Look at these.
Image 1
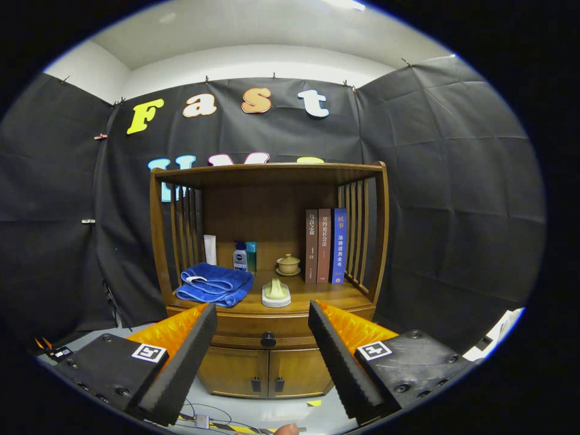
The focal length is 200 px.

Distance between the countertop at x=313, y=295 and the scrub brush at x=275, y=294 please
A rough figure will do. 124 mm.
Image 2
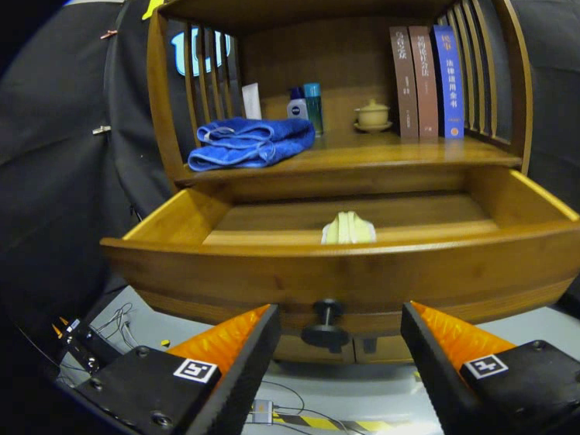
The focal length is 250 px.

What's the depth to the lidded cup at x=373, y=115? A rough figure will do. 481 mm.
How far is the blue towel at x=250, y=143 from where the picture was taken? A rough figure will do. 383 mm.
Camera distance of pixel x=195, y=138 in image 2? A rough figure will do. 449 mm.
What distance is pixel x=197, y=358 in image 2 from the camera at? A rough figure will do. 88 mm.
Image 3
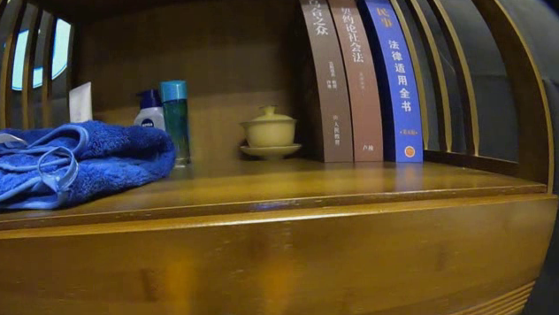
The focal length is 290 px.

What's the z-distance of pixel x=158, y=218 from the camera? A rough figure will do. 130 mm.
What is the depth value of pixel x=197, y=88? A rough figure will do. 469 mm.
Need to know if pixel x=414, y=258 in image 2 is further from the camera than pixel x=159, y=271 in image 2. No.
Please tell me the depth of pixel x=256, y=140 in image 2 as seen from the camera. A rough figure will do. 384 mm.
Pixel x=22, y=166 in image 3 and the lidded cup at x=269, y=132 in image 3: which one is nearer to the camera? Pixel x=22, y=166 in image 3.
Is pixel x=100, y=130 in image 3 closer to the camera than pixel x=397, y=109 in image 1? Yes.
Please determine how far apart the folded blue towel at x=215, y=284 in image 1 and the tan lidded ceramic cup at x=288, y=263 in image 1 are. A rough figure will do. 278 mm.
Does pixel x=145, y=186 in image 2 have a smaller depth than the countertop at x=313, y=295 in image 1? No.
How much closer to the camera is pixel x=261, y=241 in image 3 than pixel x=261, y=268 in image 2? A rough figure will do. 52 mm.
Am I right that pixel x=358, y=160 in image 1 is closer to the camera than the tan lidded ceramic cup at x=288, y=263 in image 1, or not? No.
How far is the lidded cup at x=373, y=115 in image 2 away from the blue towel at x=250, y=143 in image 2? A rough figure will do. 283 mm.
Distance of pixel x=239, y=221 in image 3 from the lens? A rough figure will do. 127 mm.
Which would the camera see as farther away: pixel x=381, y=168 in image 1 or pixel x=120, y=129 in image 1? Pixel x=120, y=129 in image 1.
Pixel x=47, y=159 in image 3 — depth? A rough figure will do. 164 mm.
